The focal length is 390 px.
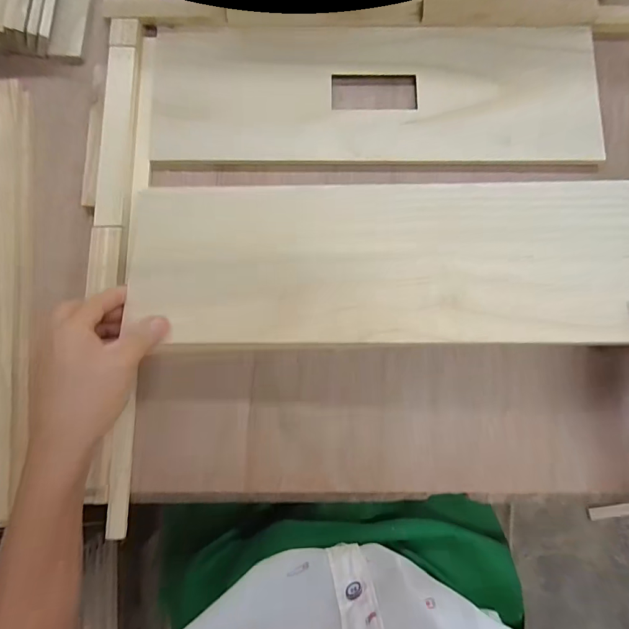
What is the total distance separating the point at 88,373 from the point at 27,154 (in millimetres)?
272

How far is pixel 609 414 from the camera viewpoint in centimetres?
36.3

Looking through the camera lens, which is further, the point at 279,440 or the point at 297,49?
the point at 297,49

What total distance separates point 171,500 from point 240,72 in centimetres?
42.9

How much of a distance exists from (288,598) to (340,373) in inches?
6.85

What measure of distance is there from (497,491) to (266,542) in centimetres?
22.2

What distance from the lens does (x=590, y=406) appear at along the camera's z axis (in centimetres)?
36.4

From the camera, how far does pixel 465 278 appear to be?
335 mm

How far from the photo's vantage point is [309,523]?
0.379 metres

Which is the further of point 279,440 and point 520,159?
point 520,159

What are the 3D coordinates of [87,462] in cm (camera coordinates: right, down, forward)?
(-14.8, 9.6, 25.3)

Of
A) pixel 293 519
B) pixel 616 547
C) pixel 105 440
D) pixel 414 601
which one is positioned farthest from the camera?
pixel 616 547

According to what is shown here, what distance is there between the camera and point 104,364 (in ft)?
0.905

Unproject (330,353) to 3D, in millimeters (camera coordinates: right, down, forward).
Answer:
(15, 37, 360)

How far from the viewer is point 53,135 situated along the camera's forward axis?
40.1 cm

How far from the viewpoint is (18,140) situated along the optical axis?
388 millimetres

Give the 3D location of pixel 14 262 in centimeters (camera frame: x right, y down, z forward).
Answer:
(-28.4, -4.9, 36.7)

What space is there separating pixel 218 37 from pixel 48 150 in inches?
8.26

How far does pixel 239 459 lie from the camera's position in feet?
1.148

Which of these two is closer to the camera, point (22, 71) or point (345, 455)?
point (345, 455)

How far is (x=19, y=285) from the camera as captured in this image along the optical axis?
1.199 feet

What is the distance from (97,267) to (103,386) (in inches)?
5.49

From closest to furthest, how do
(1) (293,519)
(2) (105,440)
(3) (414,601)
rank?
(3) (414,601), (2) (105,440), (1) (293,519)
